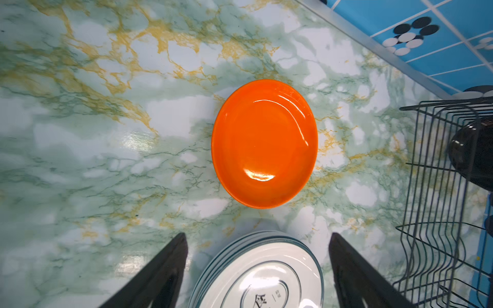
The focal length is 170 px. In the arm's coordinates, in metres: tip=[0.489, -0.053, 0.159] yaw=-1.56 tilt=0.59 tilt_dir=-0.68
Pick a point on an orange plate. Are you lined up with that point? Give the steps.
Orange plate: pixel (264, 133)
Where the gripper would land: (212, 183)
Gap right in the image ≈ 0.070 m
Gap up in the image ≈ 0.062 m
Image right, in the arm's axes = (cos(yaw), sin(yaw)) = (cos(-1.56), sin(-1.56)) = (0.011, -1.000)
Image up, in the arm's axes = (-sin(yaw), cos(yaw)) = (1.000, 0.011)
Move = gap right × image right + gap up × image up = 0.070 × (0.011, -1.000) + 0.062 × (1.000, 0.011) = (0.063, -0.069) m
New position = tip + move = (0.489, -0.053) + (0.063, -0.069) = (0.552, -0.122) m
Distance to move = √(0.063² + (-0.069)²) = 0.093 m
Lined up (within 0.02 m)? 0.093 ≥ 0.02, so no
